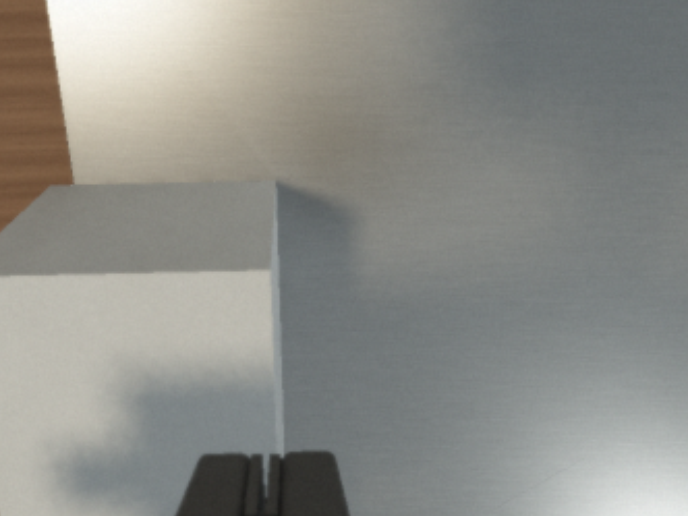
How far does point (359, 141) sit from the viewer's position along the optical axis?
0.196 m

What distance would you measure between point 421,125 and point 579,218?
5.0 centimetres

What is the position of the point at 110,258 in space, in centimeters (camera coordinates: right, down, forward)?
(-4.5, 0.0, 14.5)

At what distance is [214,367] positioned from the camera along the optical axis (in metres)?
0.145

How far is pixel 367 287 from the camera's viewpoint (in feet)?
0.690

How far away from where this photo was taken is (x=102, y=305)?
5.48 inches

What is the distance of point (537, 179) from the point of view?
203mm

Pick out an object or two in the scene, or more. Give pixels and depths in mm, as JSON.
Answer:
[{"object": "block", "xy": [125, 390], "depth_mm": 146}]

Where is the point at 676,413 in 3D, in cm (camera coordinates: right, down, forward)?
(9.7, 4.6, 23.1)

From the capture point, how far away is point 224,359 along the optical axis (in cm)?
14.5

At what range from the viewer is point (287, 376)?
0.218 m

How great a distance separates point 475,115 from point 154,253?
0.301 ft

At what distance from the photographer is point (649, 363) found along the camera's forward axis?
0.224 metres

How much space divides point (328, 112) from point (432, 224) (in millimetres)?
40

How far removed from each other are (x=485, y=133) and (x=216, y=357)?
9.4 centimetres
